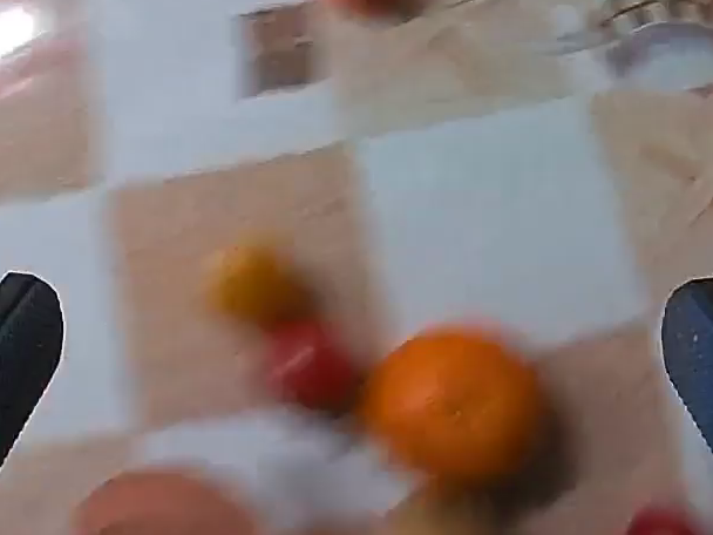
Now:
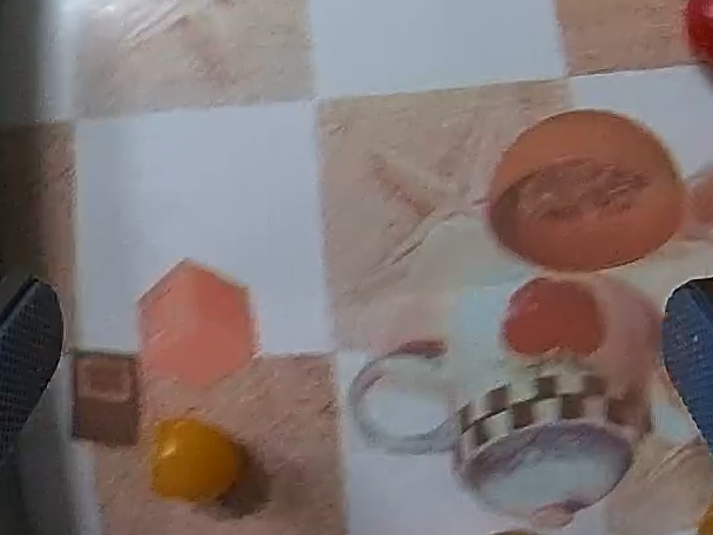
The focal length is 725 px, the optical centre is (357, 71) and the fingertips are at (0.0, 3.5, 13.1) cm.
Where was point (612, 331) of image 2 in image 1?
out of view
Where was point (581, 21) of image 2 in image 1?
[156, 366]
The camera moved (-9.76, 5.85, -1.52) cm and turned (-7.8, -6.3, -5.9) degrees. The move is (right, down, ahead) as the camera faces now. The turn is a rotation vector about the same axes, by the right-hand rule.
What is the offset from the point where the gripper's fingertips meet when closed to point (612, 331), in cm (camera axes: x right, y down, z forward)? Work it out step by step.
In image 1: out of view, so can't triangulate
Depth ≈ 16.6 cm
Right of the camera ≈ 6.4 cm
Down from the camera ≈ 6.5 cm
Offset = (right, down, depth) - fingertips = (6.4, 6.5, 16.6) - (0.0, 3.5, 13.1) = (6.4, 3.0, 3.5) cm
Between the fingers? no
